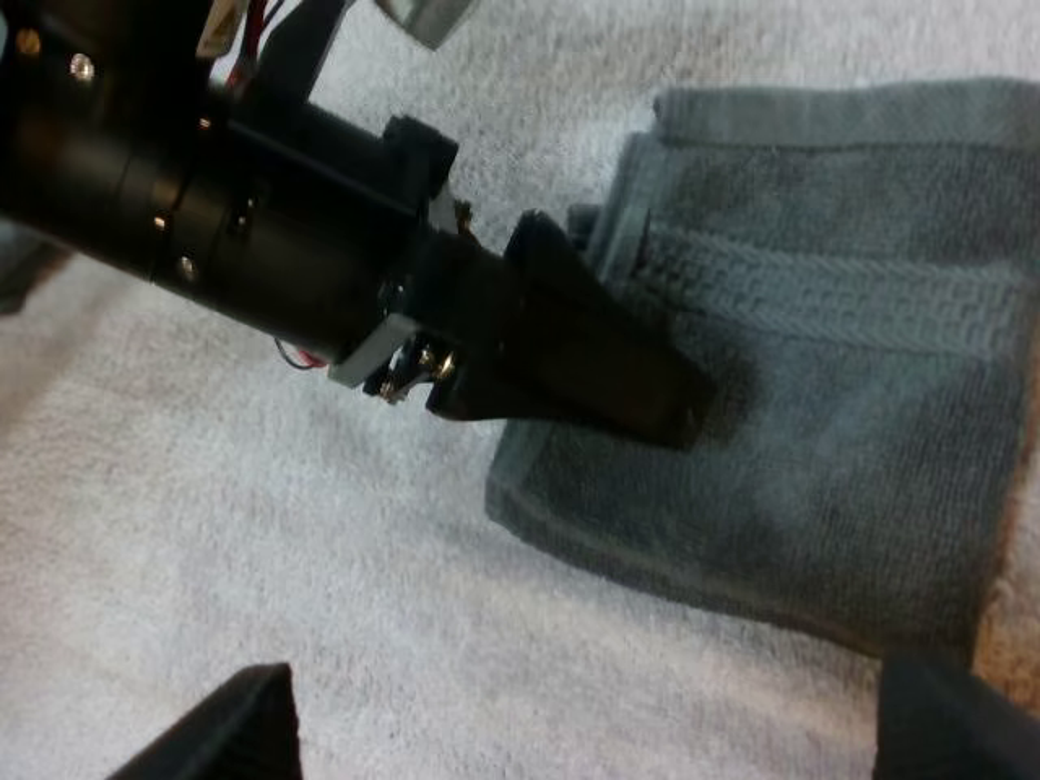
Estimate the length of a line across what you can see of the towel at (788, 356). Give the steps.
Physical size ≈ 17.1 cm
Edges: (718, 609), (864, 89)
Size in the image = sqrt((864 - 718)^2 + (609 - 89)^2) = 540 px
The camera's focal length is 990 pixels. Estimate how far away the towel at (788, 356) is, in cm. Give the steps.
Depth = focal length * physical size / size in the image = 990 * 17.1 / 540 = 31.4 cm
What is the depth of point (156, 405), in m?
0.436
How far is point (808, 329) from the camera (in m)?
0.307
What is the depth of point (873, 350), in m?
0.298
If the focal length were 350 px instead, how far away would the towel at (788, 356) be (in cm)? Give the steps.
Depth = focal length * physical size / size in the image = 350 * 17.1 / 540 = 11.1 cm
